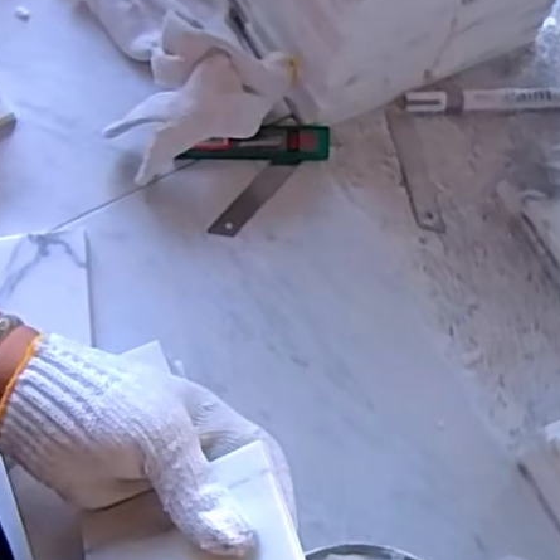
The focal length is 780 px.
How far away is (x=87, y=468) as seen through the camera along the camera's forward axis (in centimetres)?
34.1

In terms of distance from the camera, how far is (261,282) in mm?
546

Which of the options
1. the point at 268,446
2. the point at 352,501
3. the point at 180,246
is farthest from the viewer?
the point at 180,246

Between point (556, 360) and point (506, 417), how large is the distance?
0.055 metres

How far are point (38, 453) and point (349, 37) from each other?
30.7 centimetres

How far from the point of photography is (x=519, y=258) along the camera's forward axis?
1.874 ft

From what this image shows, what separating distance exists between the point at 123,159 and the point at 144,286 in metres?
0.102

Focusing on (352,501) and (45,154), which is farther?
(45,154)

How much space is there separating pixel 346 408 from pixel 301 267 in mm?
104

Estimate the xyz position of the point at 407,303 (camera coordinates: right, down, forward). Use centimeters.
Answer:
(8.8, 1.7, 55.1)

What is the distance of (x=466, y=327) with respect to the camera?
0.550 m

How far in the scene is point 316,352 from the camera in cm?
52.9

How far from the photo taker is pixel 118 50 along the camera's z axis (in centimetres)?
59.8

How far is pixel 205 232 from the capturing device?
1.834ft

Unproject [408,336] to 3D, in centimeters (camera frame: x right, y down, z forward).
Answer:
(8.7, 3.9, 54.0)

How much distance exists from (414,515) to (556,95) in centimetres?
33.1

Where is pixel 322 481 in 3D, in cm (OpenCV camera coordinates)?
(2.7, 12.9, 49.9)

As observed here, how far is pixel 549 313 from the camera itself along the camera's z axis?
0.556 m

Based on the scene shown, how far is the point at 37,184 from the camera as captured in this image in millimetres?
570

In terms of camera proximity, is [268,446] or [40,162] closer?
[268,446]

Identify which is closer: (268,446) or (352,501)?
(268,446)

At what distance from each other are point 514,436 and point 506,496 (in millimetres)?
41

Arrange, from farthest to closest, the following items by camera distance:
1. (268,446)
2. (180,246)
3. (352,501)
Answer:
(180,246), (352,501), (268,446)
